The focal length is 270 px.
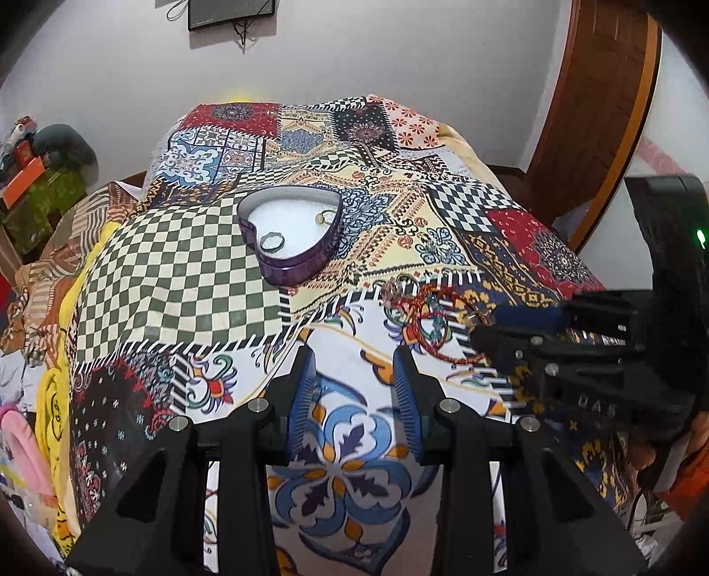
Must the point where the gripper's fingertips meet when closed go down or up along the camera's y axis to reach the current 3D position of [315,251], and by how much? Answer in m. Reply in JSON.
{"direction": "up", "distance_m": 0.062}

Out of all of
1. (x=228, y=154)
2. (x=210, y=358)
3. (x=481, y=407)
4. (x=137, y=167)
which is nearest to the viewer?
(x=481, y=407)

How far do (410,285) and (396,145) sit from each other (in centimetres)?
51.8

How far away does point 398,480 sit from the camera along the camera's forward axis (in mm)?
98

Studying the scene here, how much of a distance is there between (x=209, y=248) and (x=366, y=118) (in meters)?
0.59

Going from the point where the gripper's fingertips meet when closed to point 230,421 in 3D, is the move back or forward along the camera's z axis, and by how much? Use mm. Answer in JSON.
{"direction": "back", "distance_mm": 61}

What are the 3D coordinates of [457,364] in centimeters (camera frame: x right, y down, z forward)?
(6.2, 4.8, 15.1)

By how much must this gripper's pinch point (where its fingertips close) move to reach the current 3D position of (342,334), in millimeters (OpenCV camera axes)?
(-8, -5, 33)

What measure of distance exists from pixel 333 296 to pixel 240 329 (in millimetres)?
77

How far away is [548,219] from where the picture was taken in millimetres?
1522

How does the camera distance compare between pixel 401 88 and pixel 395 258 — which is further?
pixel 401 88

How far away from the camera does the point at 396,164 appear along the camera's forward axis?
1.416 ft

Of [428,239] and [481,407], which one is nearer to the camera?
[481,407]

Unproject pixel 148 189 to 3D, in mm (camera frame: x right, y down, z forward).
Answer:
(-324, -151, 315)

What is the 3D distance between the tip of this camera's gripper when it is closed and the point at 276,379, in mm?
45

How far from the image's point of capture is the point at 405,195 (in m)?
0.27

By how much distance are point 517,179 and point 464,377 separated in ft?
7.46

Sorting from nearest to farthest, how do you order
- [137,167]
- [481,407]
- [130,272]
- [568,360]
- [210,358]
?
[568,360] → [481,407] → [210,358] → [130,272] → [137,167]

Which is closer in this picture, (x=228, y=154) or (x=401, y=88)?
(x=228, y=154)

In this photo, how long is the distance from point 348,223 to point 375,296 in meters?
0.12

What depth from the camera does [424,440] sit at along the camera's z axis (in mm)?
68

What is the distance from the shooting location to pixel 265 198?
25.3 cm

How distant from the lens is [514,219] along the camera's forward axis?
325mm

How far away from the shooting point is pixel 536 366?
0.343 feet

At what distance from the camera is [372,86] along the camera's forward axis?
3.818 feet

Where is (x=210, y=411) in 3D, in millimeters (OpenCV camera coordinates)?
(-92, 80, 142)

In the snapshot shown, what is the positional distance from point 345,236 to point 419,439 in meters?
0.21
